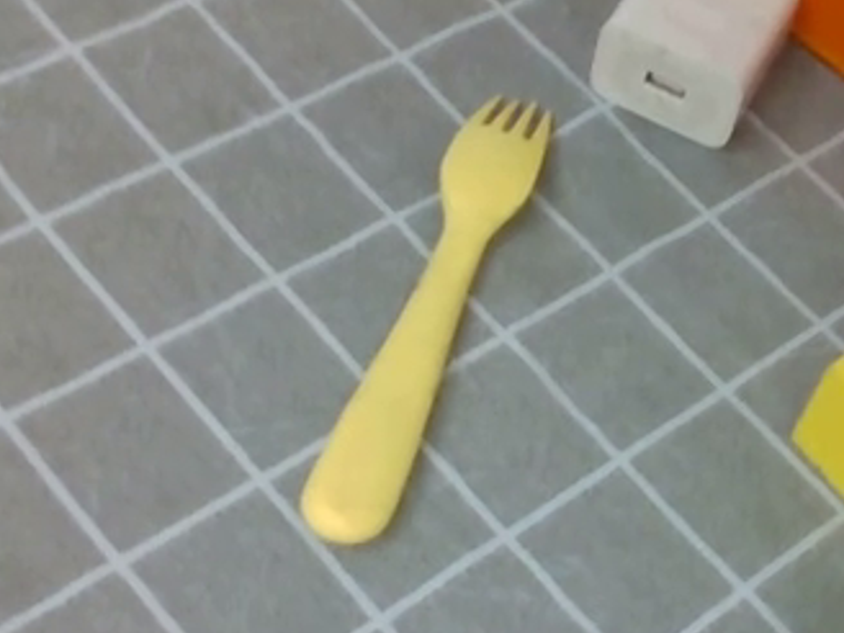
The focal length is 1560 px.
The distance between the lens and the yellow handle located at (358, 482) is 39 cm.
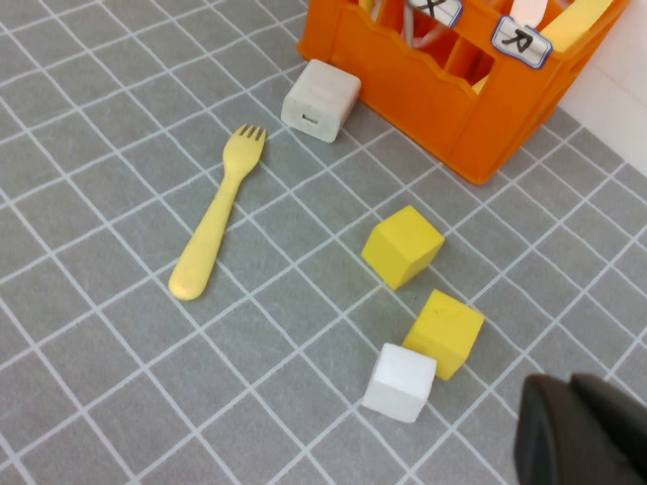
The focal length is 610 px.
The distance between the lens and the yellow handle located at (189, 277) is 39 cm.
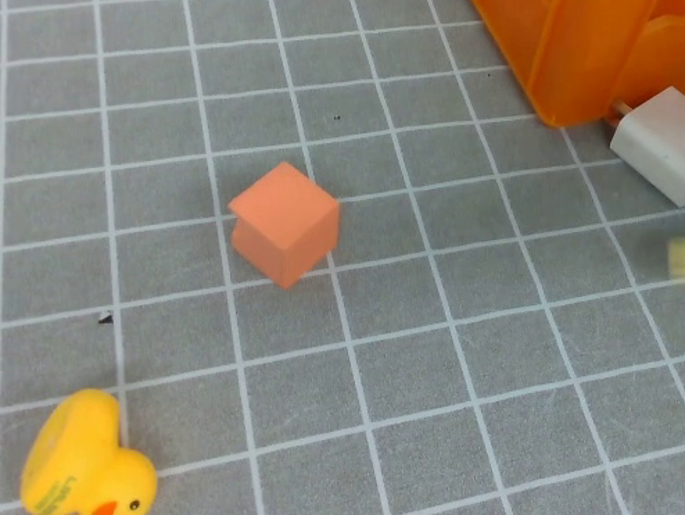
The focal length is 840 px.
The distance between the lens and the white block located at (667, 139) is 45 cm.
